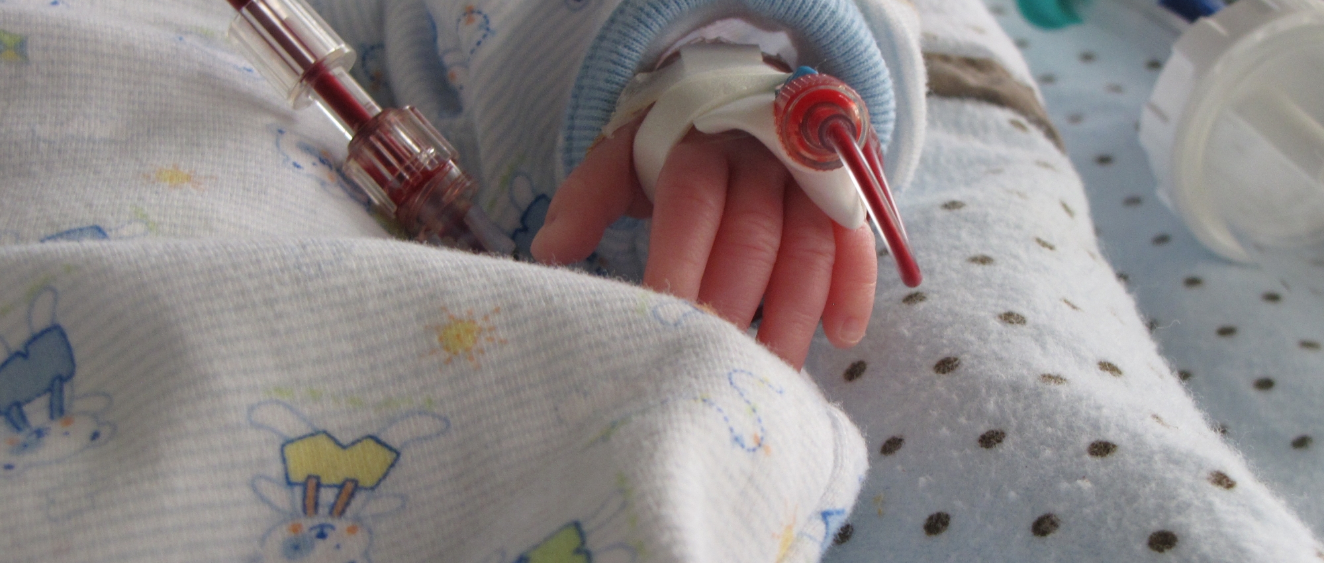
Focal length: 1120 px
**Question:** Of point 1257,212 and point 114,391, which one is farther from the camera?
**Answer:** Point 1257,212

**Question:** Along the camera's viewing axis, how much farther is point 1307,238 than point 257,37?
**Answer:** 0.043m

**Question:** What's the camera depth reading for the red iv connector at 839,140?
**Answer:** 0.124m

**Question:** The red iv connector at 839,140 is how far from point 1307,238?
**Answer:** 0.102m

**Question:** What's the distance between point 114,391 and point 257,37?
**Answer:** 0.051m

